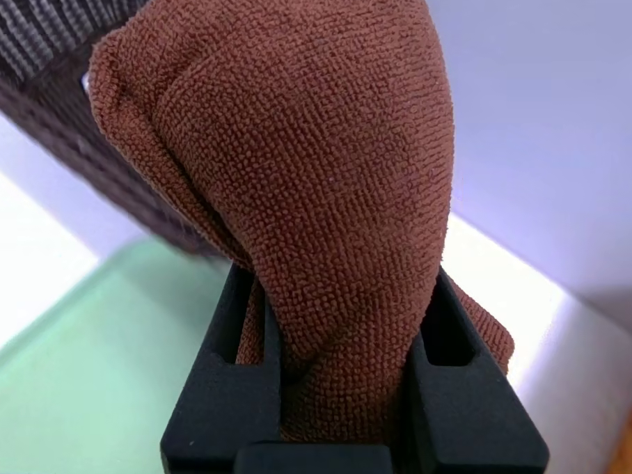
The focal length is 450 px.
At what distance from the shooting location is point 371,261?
0.251 feet

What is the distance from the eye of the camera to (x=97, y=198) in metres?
0.331

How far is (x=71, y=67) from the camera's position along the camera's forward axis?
36.7 cm

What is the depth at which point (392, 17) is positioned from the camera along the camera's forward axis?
0.077 meters

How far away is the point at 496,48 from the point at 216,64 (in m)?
0.242

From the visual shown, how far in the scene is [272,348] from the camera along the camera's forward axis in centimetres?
7.8

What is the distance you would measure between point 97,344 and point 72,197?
0.397 ft

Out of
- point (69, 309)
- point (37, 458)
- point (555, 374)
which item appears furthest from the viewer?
point (555, 374)

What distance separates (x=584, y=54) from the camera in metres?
0.241

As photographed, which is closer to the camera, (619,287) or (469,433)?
(469,433)

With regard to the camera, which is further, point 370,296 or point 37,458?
point 37,458

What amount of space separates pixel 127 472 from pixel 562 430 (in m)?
0.267

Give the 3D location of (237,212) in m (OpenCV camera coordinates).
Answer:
(-0.014, -0.004, 0.077)

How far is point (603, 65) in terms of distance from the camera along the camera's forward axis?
0.238 m

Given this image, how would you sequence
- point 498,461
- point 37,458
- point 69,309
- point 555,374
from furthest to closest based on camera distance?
point 555,374 > point 69,309 > point 37,458 > point 498,461

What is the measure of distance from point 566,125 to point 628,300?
0.137m

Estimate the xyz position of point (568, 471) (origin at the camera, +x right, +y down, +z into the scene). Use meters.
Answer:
(0.154, 0.144, 0.282)

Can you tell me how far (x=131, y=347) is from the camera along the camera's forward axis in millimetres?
278

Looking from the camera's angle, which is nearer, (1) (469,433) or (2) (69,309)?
(1) (469,433)

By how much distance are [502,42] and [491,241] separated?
0.510 feet

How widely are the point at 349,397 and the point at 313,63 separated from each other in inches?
2.21

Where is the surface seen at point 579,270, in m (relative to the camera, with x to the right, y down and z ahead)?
(0.187, 0.024, 0.331)

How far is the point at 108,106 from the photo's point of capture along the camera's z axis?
3.16 inches
